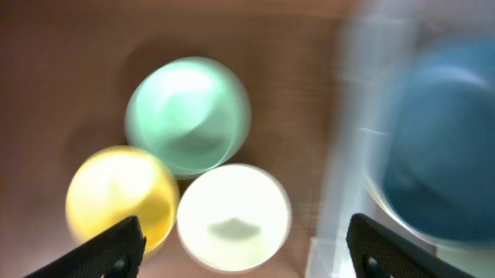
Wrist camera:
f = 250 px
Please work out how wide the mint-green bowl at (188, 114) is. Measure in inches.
I'd estimate 5.3 inches.
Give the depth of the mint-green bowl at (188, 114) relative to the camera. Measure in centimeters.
It's about 31.7 centimeters away.
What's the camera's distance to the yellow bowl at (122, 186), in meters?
Its depth is about 0.320 meters.
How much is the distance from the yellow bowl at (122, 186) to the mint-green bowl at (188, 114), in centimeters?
I get 12.5 centimeters.
